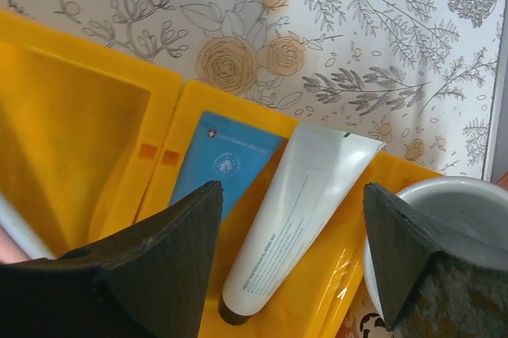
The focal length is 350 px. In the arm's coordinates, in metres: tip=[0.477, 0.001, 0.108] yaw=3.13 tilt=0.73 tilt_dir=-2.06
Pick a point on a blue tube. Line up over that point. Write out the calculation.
Blue tube: at (231, 150)
Where the gripper would land: (263, 164)
Gap right in the image: about -0.017 m
Gap up in the image: about 0.011 m
Image right, in the arm's axes = (cos(yaw), sin(yaw)) = (cos(3.13), sin(3.13)) = (-1.000, 0.012)
Image up, in the arm's axes = (-sin(yaw), cos(yaw)) = (-0.012, -1.000)
Move = gap right * image right + gap up * image up = -0.017 * (-1.000, 0.012) + 0.011 * (-0.012, -1.000) = (0.017, -0.011) m
Target = tip + move = (0.477, 0.001) + (0.017, -0.011) = (0.494, -0.010) m
Distance to move = sqrt(0.017^2 + (-0.011)^2) = 0.02025 m
Lined up before moving (within 0.02 m)? 0.02025 >= 0.02, so no
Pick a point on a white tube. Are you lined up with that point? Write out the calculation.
White tube: at (327, 155)
Where the gripper would land: (263, 164)
Gap right in the image: about 0.028 m
Gap up in the image: about 0.007 m
Image right, in the arm's axes = (cos(yaw), sin(yaw)) = (cos(3.13), sin(3.13)) = (-1.000, 0.012)
Image up, in the arm's axes = (-sin(yaw), cos(yaw)) = (-0.012, -1.000)
Move = gap right * image right + gap up * image up = 0.028 * (-1.000, 0.012) + 0.007 * (-0.012, -1.000) = (-0.028, -0.007) m
Target = tip + move = (0.477, 0.001) + (-0.028, -0.007) = (0.449, -0.006) m
Distance to move = sqrt((-0.028)^2 + (-0.007)^2) = 0.029 m
Lined up (within 0.02 m)? 0.029 >= 0.02, so no
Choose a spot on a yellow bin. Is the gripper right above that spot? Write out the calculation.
Yellow bin: at (70, 121)
Where the gripper would land: (263, 164)
Gap right in the image: about -0.096 m
Gap up in the image: about 0.021 m
Image right, in the arm's axes = (cos(yaw), sin(yaw)) = (cos(3.13), sin(3.13)) = (-1.000, 0.012)
Image up, in the arm's axes = (-sin(yaw), cos(yaw)) = (-0.012, -1.000)
Move = gap right * image right + gap up * image up = -0.096 * (-1.000, 0.012) + 0.021 * (-0.012, -1.000) = (0.096, -0.022) m
Target = tip + move = (0.477, 0.001) + (0.096, -0.022) = (0.573, -0.021) m
Distance to move = sqrt(0.096^2 + (-0.022)^2) = 0.098 m
Lined up (within 0.02 m)? 0.098 >= 0.02, so no
